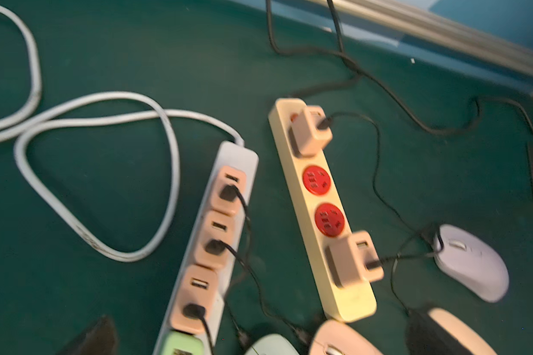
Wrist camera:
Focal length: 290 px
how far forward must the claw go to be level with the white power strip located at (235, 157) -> Roughly 21.3 cm.
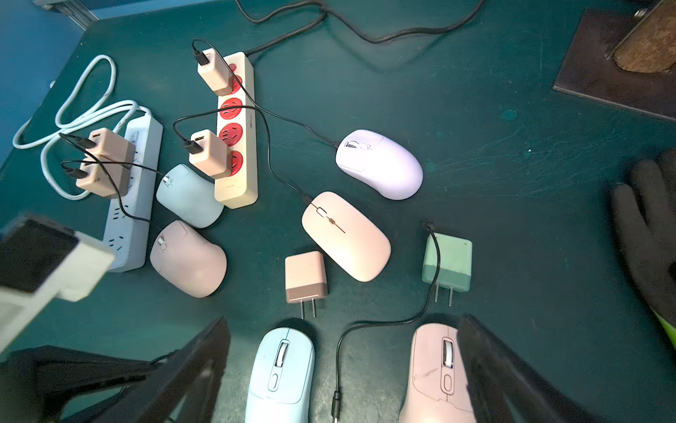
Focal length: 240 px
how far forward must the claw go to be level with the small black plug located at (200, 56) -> Roughly 31.4 cm.
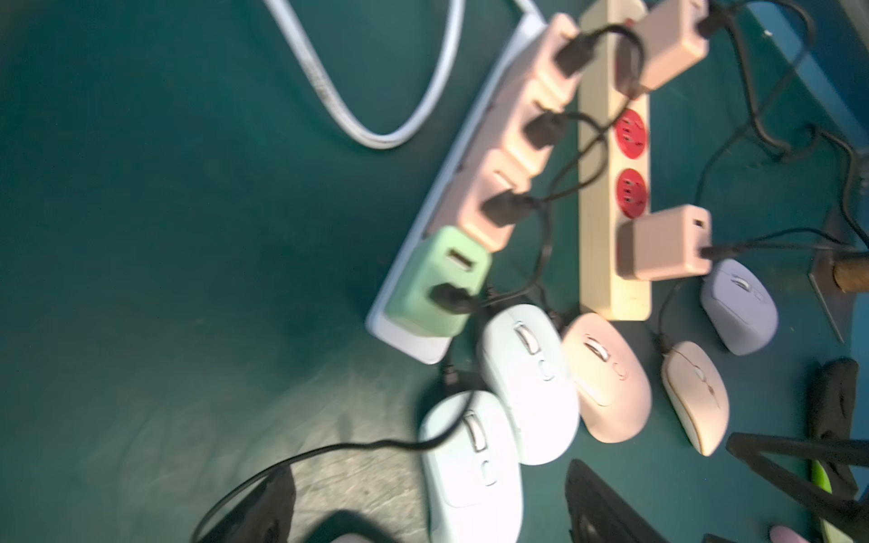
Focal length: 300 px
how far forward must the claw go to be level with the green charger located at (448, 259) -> Roughly 5.4 cm.
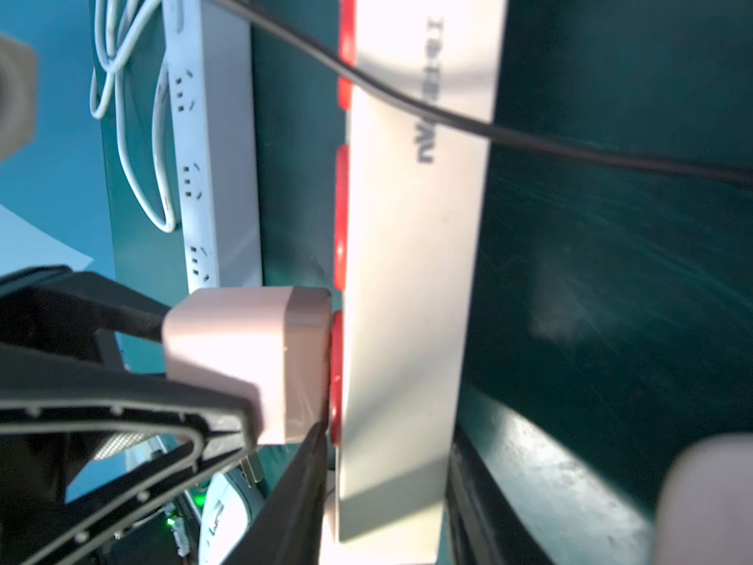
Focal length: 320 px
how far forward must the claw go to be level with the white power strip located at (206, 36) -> Roughly 10.7 cm.
